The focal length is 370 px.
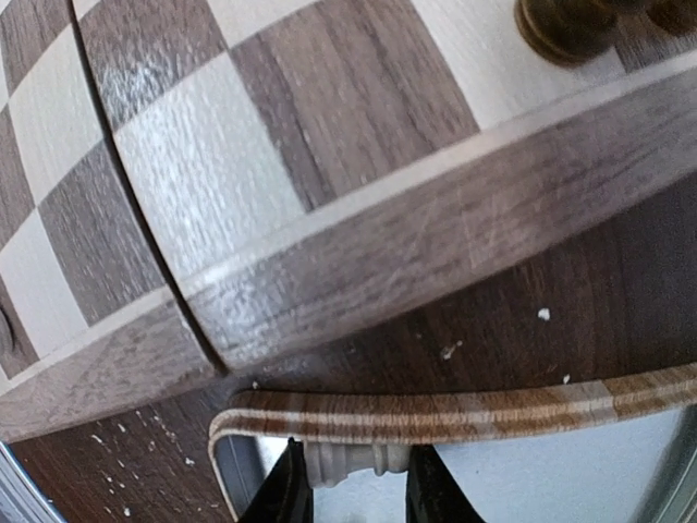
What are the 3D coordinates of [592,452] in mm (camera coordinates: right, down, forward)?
(75, 61, 88)

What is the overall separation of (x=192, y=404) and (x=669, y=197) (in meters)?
0.146

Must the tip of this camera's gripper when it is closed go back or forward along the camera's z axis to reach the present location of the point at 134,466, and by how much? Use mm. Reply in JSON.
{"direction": "forward", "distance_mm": 19}

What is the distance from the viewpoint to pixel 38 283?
0.067 meters

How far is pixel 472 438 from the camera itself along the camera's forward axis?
7.5 centimetres

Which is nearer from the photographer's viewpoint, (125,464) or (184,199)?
(184,199)

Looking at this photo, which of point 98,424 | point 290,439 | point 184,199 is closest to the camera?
point 184,199

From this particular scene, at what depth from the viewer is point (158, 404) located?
0.331 ft

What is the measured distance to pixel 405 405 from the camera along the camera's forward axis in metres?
0.085

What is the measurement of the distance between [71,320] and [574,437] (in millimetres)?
137

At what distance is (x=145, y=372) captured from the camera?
67mm

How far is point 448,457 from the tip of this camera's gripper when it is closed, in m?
0.025

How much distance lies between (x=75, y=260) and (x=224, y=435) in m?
0.055

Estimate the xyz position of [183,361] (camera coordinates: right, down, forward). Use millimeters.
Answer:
(-33, 20, 65)

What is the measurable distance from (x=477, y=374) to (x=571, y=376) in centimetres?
2.7

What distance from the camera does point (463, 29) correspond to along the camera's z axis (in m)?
0.047

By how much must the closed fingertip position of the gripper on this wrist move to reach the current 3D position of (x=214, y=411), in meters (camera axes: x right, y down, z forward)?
(-0.043, -0.009, 0.006)

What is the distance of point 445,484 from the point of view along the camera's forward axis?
0.067m

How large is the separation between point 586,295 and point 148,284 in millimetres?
98

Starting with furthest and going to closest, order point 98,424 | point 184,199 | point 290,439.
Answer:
point 98,424, point 290,439, point 184,199

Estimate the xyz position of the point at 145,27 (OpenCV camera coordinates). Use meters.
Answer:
(-0.038, -0.042, 0.051)

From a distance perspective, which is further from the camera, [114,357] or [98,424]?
[98,424]

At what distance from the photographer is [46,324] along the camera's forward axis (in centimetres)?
6.9

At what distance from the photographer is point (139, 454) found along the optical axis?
109 mm

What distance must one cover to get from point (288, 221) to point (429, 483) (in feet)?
0.204

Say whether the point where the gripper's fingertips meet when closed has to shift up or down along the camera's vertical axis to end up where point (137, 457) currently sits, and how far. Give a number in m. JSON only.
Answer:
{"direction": "down", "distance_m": 0.020}

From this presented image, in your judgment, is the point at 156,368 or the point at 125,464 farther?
the point at 125,464
